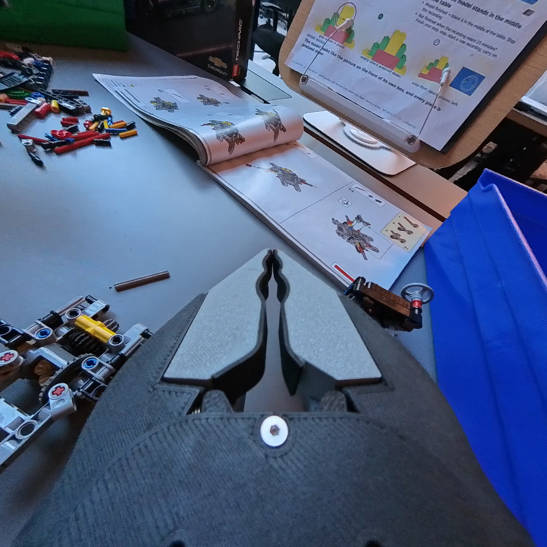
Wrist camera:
Looking at this photo, what's the depth of the partly built model at (59, 349), in millimeters? A rough figure will do.
=> 128 mm
How distant is the blue bin at (488, 310) from point (219, 214), in millimeters? A rough figure will do.
=> 251 mm
Depth to the blue bin at (488, 310), please. Use millimeters. A rough figure will do.
=> 171 mm
What's the distance between the grey wheel at (418, 294) and the brown rod at (142, 280), in millimeters? A rough figure will do.
=> 222 mm
So how far away from us is point (203, 59) in this picture, in millimeters? A rough figure will do.
=> 475 mm
